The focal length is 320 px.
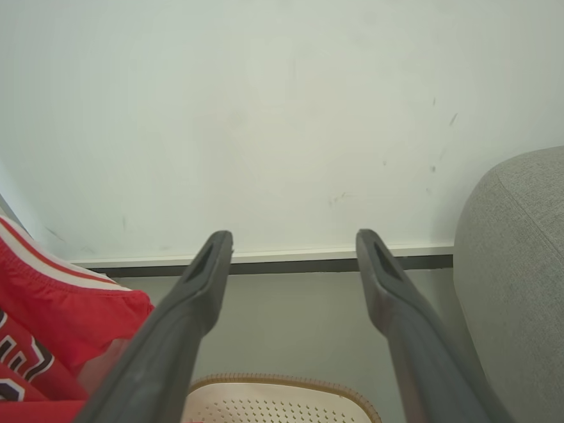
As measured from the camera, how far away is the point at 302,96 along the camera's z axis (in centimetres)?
56.9

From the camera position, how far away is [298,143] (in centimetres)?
61.5

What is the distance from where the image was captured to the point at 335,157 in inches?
24.04

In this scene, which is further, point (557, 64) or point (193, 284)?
point (557, 64)

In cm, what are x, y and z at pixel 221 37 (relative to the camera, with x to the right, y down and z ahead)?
(-10.3, -29.9, 55.4)

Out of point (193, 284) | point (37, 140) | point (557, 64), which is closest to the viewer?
point (193, 284)

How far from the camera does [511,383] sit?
283 millimetres

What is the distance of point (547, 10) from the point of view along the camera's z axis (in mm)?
416

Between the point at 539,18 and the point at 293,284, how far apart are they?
2.209ft

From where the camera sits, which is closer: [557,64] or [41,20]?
[557,64]

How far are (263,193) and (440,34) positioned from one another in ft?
1.412

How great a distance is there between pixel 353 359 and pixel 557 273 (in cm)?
39.0

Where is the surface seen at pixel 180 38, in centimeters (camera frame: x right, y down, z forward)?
(-17.8, -30.6, 57.2)

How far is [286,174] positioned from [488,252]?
40.5 centimetres

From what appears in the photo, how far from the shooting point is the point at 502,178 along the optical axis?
383mm

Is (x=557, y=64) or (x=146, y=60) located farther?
(x=146, y=60)

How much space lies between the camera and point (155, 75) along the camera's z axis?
2.027ft

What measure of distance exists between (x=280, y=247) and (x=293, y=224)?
0.254 feet

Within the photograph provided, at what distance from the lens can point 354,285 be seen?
702mm

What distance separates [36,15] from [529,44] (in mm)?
868

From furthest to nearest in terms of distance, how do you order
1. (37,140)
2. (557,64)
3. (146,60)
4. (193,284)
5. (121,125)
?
(37,140) > (121,125) > (146,60) > (557,64) > (193,284)

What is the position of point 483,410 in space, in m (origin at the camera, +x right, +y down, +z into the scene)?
(0.035, 0.035, 0.048)

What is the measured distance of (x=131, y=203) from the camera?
0.795m
